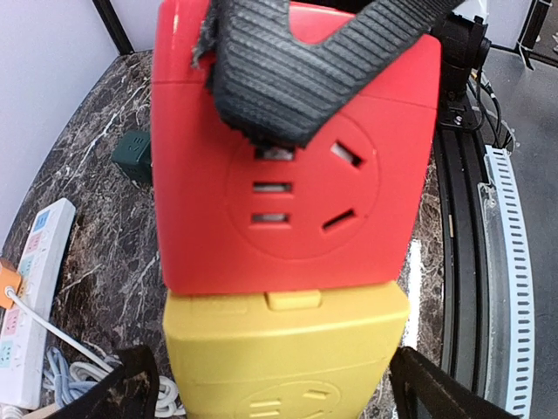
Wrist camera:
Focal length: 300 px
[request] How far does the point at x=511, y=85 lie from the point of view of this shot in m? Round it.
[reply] approx. 0.41 meters
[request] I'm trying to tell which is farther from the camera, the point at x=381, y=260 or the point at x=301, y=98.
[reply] the point at x=381, y=260
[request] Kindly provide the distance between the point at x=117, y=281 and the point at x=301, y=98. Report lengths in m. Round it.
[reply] approx. 0.38 meters
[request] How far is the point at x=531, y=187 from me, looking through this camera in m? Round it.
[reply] approx. 0.31 meters
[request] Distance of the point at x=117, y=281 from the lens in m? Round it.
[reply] approx. 0.34 meters
